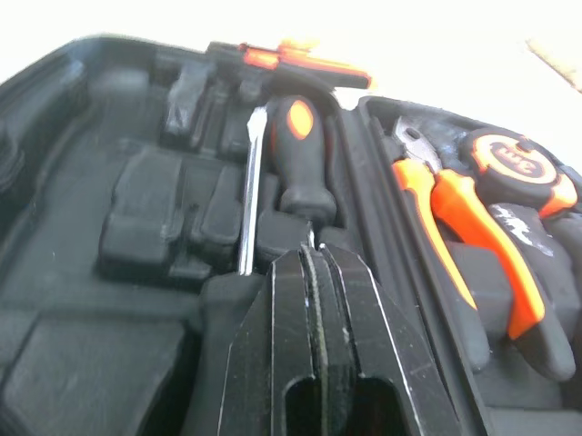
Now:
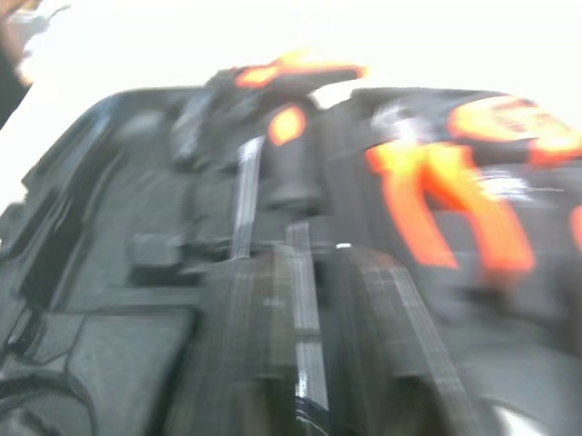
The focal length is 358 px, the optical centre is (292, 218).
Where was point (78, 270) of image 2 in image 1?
[22, 248]
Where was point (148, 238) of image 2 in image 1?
[125, 221]
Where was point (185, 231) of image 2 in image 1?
[174, 219]
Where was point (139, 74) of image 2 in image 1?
[117, 26]
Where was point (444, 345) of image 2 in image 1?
on the gripper
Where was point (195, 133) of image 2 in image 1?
[189, 105]
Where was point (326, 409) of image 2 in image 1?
out of view
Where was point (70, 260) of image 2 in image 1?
[11, 233]
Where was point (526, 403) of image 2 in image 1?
out of view
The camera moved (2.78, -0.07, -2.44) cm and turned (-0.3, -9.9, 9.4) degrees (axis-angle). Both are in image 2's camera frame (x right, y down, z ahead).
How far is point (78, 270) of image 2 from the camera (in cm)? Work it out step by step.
Match in image 1: (22, 248)
Lens distortion: small
Without the rotation = (22, 248) rotated by (0.3, 9.9, -9.4) degrees = (116, 278)
Shift in x = 116 - 78 = 38 px
Pixels from centre = 116 - 292 = -176 px
Depth = (focal length * move right - pixels from centre * move ahead) / shift = (358 * 2.78 - (-176) * (-2.44)) / 38 = (995.24 - 429.44) / 38 = 565.8 / 38 = 14.9 cm
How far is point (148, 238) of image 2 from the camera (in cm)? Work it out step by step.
Match in image 1: (125, 221)
Lens distortion: small
Without the rotation = (125, 221) rotated by (0.3, 9.9, -9.4) degrees = (197, 240)
Shift in x = 197 - 148 = 49 px
Pixels from centre = 197 - 292 = -95 px
Depth = (focal length * move right - pixels from centre * move ahead) / shift = (358 * 2.78 - (-95) * (-2.44)) / 49 = (995.24 - 231.8) / 49 = 763.44 / 49 = 15.6 cm
